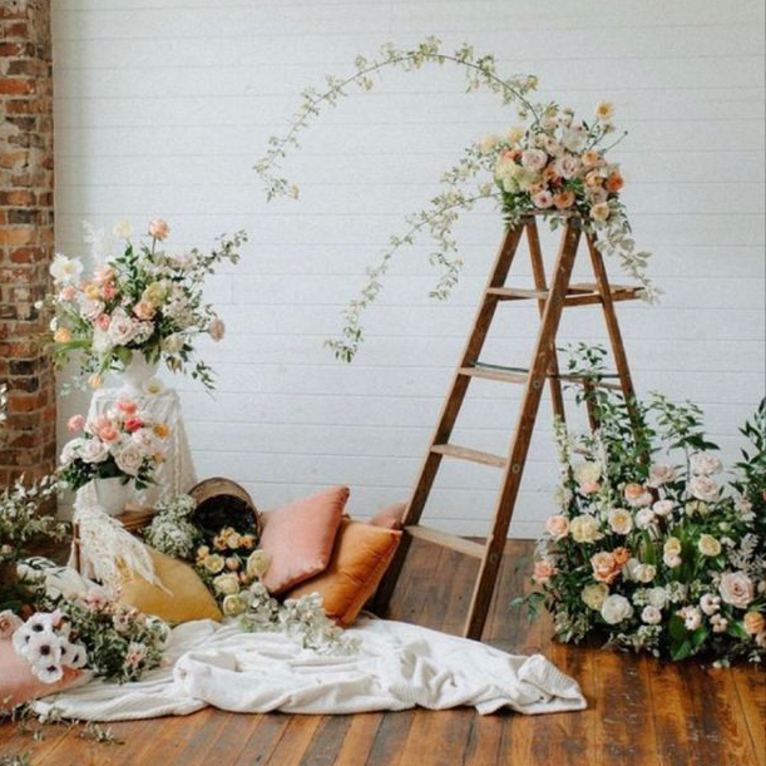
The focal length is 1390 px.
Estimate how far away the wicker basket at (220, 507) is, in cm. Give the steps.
Edge pixels: (192, 517), (260, 517)
Actual size ≈ 24.7 cm
Apparent size = 260 - 192 = 68 px
Depth = focal length · actual size / apparent size = 1390 · 24.7 / 68 = 504.9 cm
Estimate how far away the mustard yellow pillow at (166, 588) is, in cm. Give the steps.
Edge pixels: (123, 578), (222, 618)
Actual size ≈ 35.4 cm
Apparent size = √((222 - 123)² + (618 - 578)²) = 107 px
Depth = focal length · actual size / apparent size = 1390 · 35.4 / 107 = 459.9 cm
